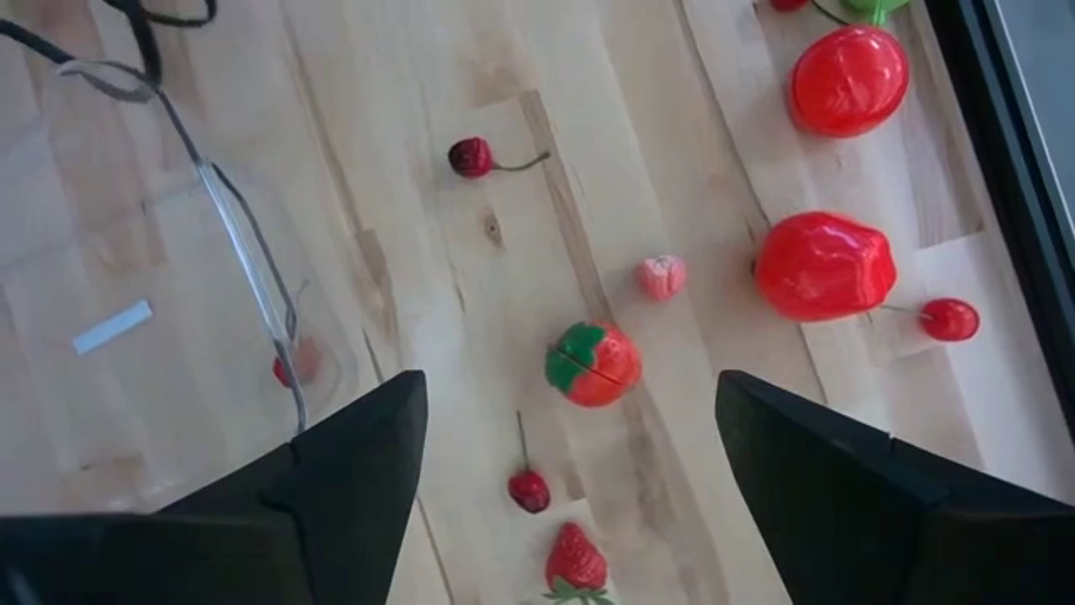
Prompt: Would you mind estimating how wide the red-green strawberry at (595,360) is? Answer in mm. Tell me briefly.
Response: For the red-green strawberry at (595,360), the width is 42 mm.

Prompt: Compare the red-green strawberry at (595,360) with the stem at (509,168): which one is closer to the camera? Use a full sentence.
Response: For the red-green strawberry at (595,360) versus the stem at (509,168), closer to the camera is the red-green strawberry.

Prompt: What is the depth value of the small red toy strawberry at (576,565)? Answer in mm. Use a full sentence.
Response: Along the camera's viewing axis, the small red toy strawberry at (576,565) is 274 mm out.

